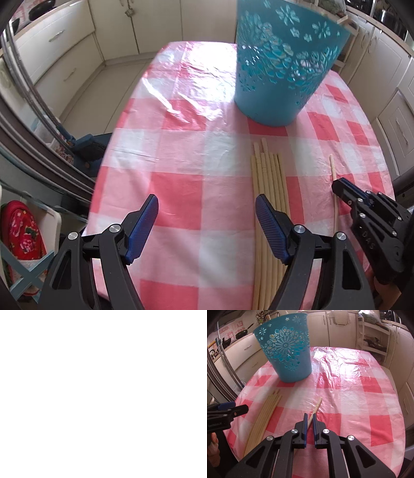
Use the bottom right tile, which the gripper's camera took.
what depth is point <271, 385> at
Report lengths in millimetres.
208
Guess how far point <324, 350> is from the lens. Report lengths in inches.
11.8
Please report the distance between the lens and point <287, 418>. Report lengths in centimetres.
13.6
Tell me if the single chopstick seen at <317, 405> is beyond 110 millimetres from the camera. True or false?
True.
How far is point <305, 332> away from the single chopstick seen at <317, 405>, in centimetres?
14.8
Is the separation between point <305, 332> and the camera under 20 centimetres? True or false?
True.
